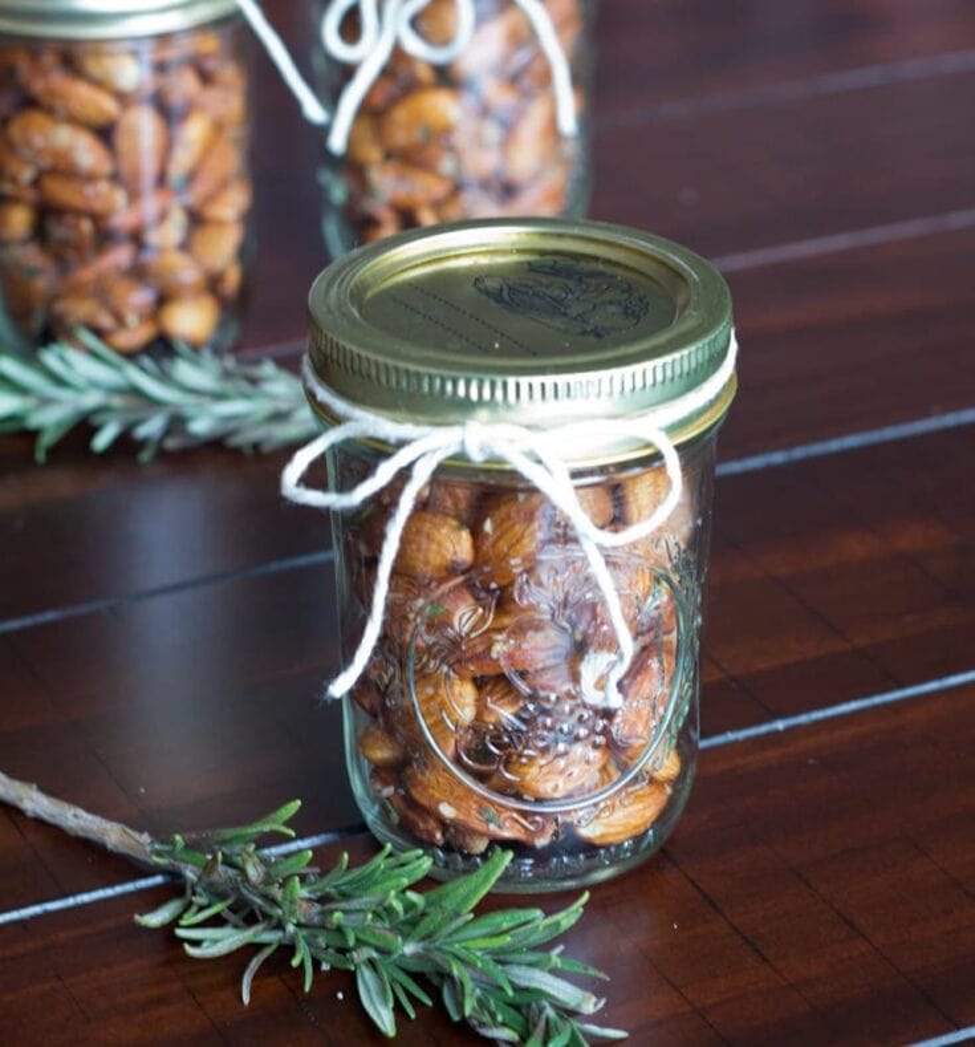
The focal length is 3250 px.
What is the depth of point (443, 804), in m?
0.542
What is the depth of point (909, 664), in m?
0.616
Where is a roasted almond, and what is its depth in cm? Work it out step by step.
Position in the image: (471, 806)
Opposite edges: (403, 774), (548, 841)
Size in pixels = sqrt((548 - 403)**2 + (841 - 774)**2) = 160 px
Real size ~ 2.7 cm
Distance from the camera = focal length * real size / size in pixels = 3250 * 2.7 / 160 = 54.8 cm
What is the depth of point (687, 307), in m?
0.536
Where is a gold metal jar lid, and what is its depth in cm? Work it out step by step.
Position in the image: (520, 327)
Opposite edges: (313, 323), (727, 327)
Size in pixels = sqrt((727 - 313)**2 + (327 - 323)**2) = 414 px
Real size ~ 6.8 cm
Distance from the camera = focal length * real size / size in pixels = 3250 * 6.8 / 414 = 53.4 cm
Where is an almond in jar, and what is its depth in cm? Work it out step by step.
Position in the image: (518, 548)
Opposite edges: (523, 219), (528, 888)
Size in pixels = sqrt((528 - 523)**2 + (888 - 219)**2) = 669 px
Real size ~ 11.0 cm
Distance from the camera = focal length * real size / size in pixels = 3250 * 11.0 / 669 = 53.4 cm
